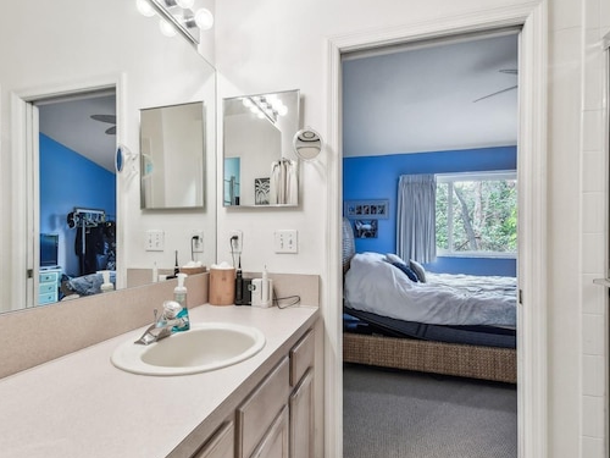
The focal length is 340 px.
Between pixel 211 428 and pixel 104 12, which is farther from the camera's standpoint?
pixel 104 12

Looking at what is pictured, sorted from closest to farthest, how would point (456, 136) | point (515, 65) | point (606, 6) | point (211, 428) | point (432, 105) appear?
1. point (211, 428)
2. point (606, 6)
3. point (515, 65)
4. point (432, 105)
5. point (456, 136)

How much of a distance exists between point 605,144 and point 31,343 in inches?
79.2

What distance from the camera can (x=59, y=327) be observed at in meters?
0.92

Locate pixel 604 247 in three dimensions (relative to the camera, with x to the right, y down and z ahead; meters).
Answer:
(1.12, 0.07, 1.39)

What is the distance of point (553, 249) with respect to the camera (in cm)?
144

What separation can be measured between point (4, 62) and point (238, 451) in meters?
1.12

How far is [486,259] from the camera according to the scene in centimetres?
506

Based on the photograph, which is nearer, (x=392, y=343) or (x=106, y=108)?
(x=106, y=108)

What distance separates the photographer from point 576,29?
1.43 metres

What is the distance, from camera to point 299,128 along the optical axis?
1650mm

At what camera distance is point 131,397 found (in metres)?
0.70

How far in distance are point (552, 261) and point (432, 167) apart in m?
4.02

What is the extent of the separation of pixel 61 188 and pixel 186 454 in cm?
82

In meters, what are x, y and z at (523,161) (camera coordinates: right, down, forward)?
(0.87, -0.27, 1.46)

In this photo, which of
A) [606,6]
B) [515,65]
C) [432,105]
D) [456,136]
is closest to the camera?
[606,6]

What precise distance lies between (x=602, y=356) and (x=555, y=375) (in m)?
0.17

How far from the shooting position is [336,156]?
163 cm

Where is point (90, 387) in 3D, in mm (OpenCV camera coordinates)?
(-486, 359, 738)

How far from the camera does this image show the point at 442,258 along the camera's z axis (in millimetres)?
5218

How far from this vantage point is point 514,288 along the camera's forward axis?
3297 mm

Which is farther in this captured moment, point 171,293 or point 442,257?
point 442,257

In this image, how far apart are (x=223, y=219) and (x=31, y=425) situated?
50.2 inches
